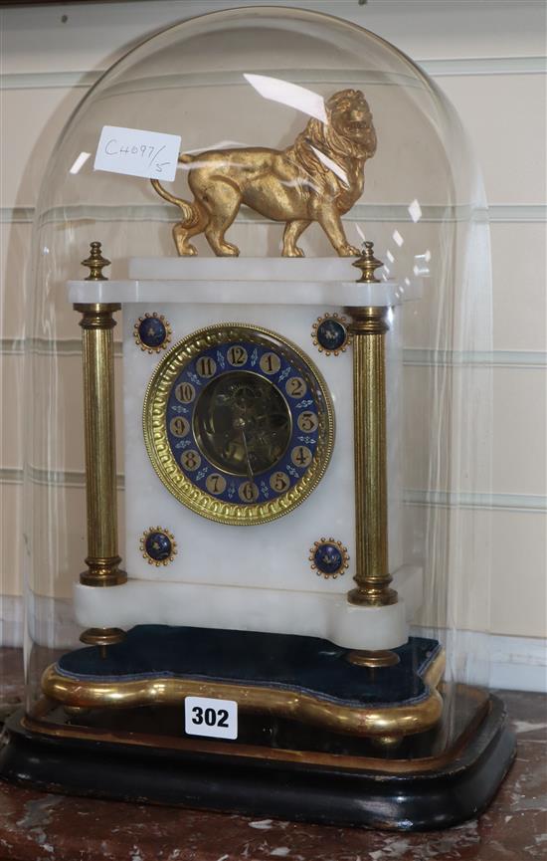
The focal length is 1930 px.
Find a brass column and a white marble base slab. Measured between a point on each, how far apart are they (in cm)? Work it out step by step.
Brass column: at (100, 445), depth ~ 109.0 cm
White marble base slab: at (253, 611), depth ~ 107.0 cm
Gap across the image ~ 12.6 cm
Depth gap = 109.0 - 107.0 = 2.0 cm
Distance = sqrt(gap across the image**2 + depth gap**2) = sqrt(12.6**2 + 2.0**2) = 12.8 cm
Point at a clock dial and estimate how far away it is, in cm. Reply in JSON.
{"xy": [239, 423], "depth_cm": 107.1}
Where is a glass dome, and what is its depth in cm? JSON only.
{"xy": [390, 210], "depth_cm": 107.7}
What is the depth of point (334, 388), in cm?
104.5
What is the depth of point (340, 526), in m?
1.05
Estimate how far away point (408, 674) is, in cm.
104.2
